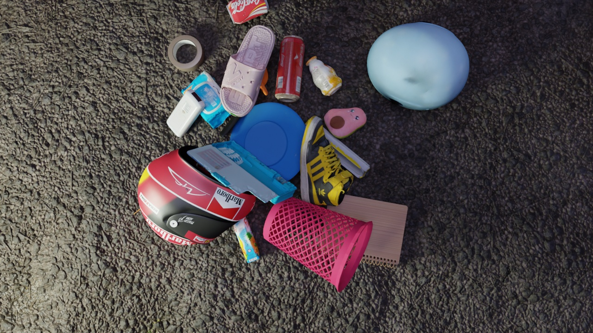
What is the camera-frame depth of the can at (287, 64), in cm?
113.9
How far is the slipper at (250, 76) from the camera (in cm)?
104.4
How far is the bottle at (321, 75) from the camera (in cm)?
113.9
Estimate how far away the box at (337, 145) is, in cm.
112.7
